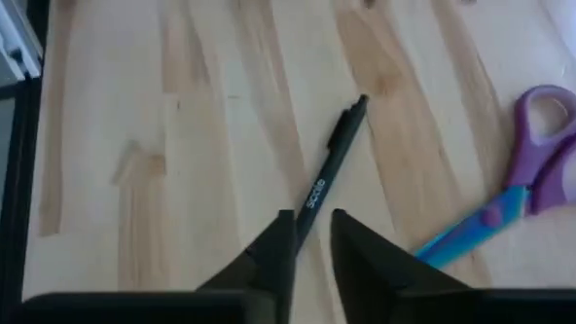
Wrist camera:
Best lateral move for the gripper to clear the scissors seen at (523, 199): left.
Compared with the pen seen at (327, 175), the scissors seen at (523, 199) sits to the right in the photo.
